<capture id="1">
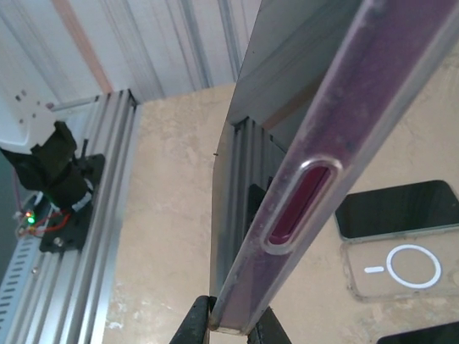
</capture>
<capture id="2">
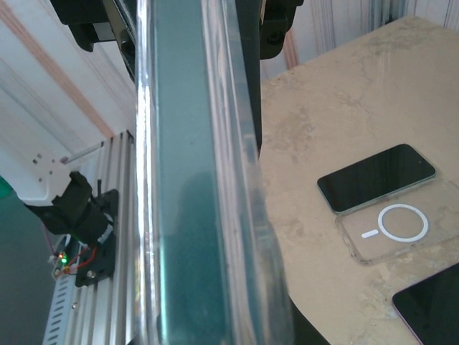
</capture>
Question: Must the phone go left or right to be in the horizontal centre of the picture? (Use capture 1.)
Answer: Left.

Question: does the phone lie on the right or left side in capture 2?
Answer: Right.

